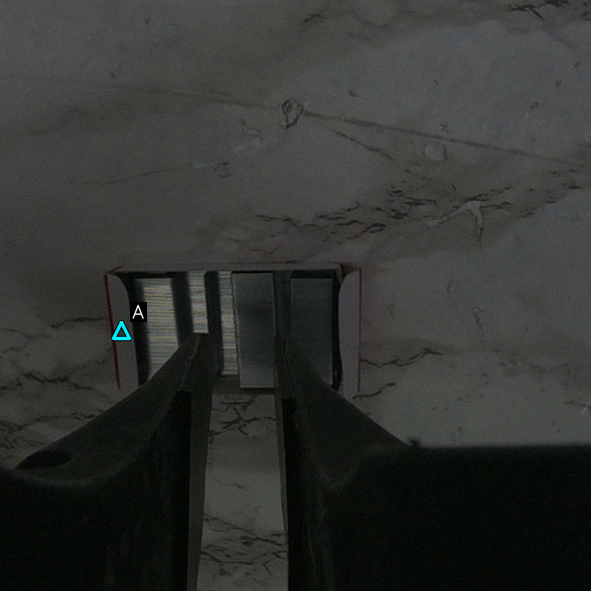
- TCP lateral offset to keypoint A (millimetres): left: 40
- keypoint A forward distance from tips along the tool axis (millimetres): 21
